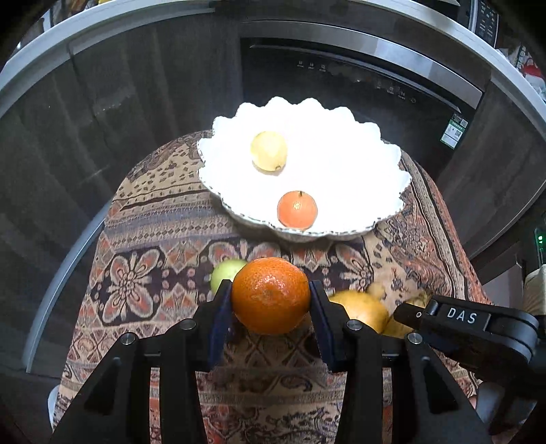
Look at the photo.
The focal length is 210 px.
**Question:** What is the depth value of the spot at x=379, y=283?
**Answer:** The spot at x=379, y=283 sits about 21.9 centimetres away.

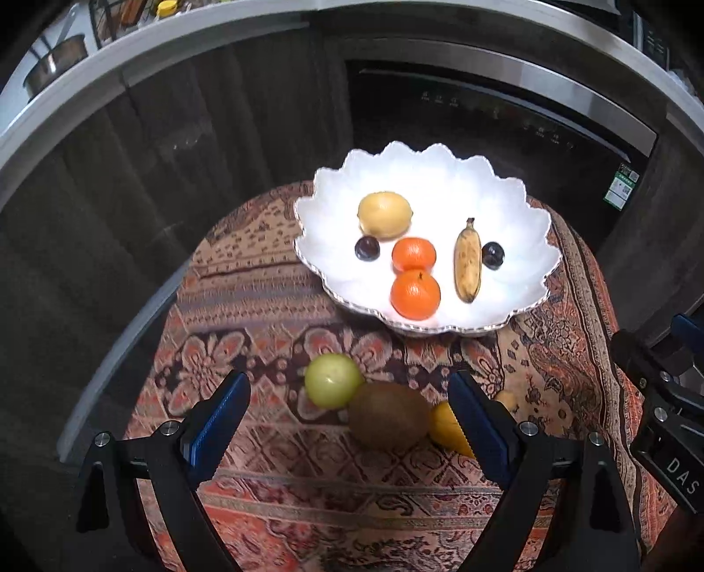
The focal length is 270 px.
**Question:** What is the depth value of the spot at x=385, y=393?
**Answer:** The spot at x=385, y=393 sits about 18.0 centimetres away.

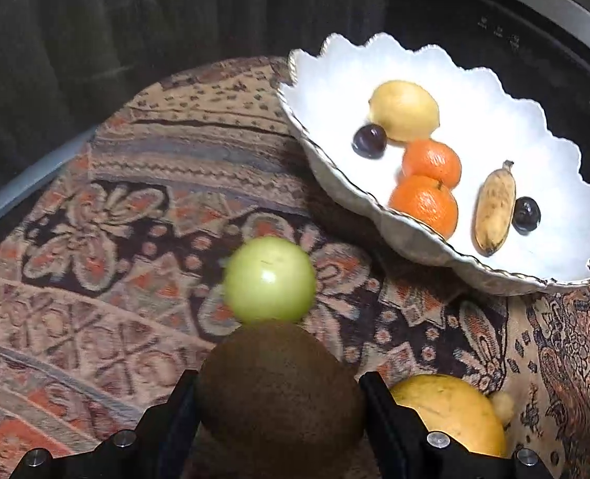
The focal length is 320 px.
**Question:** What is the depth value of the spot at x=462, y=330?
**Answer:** The spot at x=462, y=330 sits about 17.7 centimetres away.

